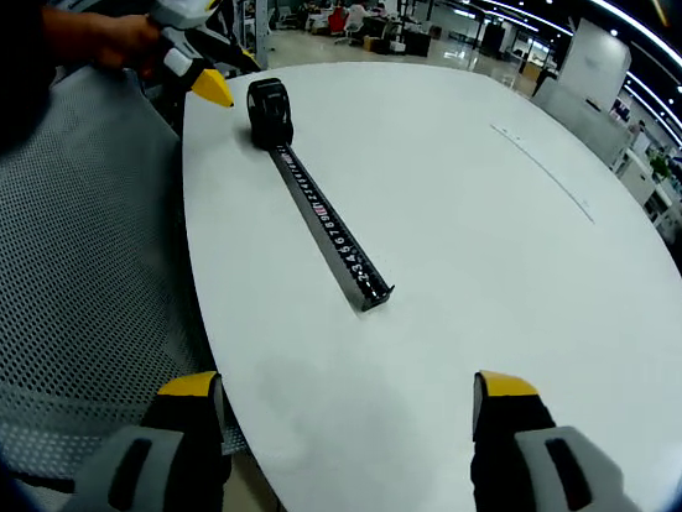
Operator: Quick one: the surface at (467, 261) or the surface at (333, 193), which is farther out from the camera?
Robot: surface at (333, 193)
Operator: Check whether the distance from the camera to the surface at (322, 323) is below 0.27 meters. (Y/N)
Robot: Y.
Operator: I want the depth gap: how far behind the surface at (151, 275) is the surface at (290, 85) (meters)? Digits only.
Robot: 0.282
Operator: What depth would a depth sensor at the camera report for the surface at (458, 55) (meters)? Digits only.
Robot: 3.768
